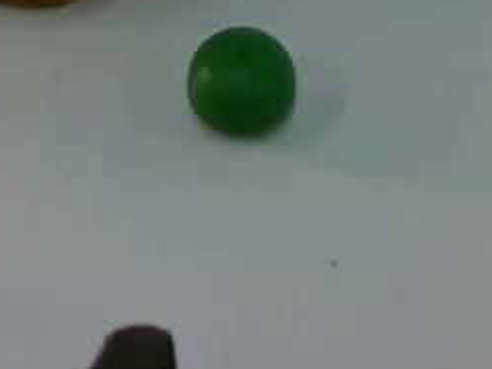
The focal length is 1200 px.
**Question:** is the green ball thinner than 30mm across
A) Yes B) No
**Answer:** B) No

